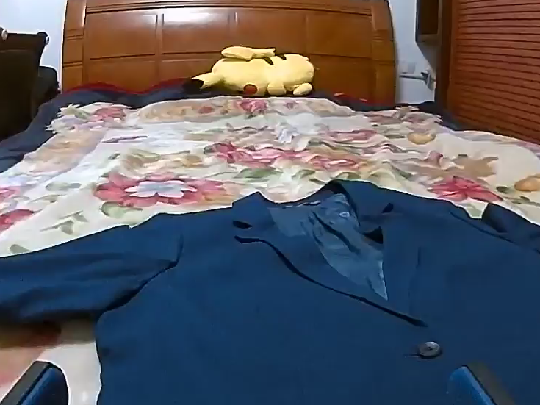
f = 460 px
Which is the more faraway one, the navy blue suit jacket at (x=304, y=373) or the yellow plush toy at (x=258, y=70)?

yellow plush toy

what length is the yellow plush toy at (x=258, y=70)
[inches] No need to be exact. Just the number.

15

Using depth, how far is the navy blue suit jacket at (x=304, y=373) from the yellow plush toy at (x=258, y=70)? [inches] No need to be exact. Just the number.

58

